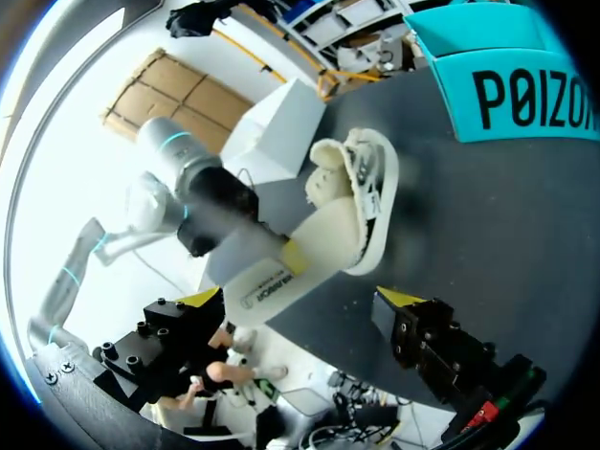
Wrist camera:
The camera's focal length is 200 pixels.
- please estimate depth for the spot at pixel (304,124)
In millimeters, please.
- roughly 529 mm
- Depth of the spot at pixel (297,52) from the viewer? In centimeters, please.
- roughly 166.4 cm
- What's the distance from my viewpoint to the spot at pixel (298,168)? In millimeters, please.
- roughly 531 mm
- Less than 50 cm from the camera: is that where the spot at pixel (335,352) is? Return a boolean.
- true
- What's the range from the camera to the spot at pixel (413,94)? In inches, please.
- roughly 13.2 in
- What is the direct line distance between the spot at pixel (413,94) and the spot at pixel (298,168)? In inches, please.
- roughly 14.1 in
